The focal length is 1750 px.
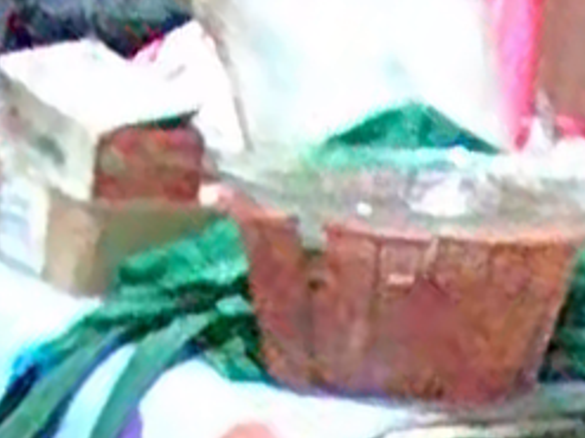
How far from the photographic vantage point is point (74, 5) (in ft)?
4.029

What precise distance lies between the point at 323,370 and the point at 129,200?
246 mm

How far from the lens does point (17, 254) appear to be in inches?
46.53

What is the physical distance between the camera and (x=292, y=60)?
1.191 m

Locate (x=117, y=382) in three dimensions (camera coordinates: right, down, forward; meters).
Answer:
(-0.092, 0.087, 0.949)

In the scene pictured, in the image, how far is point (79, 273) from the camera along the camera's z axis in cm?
107.1

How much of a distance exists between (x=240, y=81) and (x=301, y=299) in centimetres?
30.2

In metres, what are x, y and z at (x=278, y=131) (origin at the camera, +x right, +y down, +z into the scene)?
(-0.009, -0.059, 1.198)

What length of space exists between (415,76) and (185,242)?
260 millimetres

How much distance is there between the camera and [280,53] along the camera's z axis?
46.54 inches

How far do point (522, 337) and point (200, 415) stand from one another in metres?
0.167

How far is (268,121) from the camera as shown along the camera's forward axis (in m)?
1.194

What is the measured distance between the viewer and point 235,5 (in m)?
1.147

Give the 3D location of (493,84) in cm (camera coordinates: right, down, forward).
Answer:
(14.8, -10.0, 128.8)

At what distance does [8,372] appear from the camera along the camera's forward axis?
103.9 cm

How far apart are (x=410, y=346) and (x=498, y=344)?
52 mm

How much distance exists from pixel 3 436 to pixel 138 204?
0.562 feet

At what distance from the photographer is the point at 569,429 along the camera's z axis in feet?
2.915
